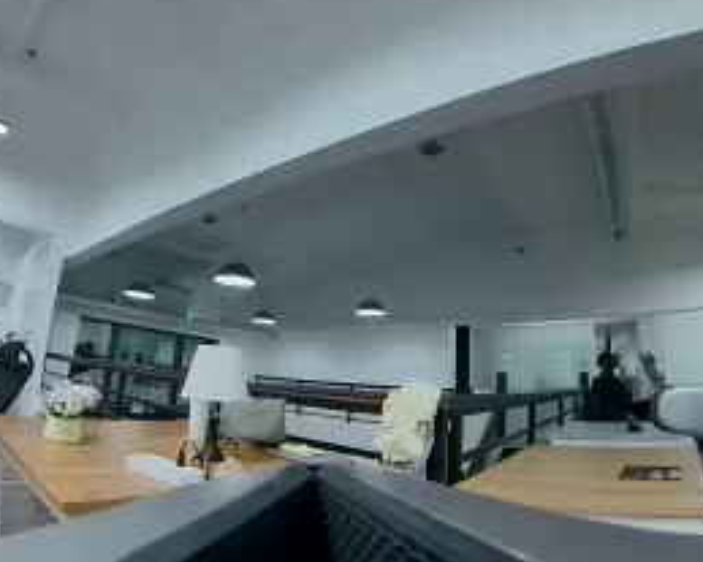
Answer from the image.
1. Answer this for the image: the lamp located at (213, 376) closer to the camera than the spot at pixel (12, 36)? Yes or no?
yes
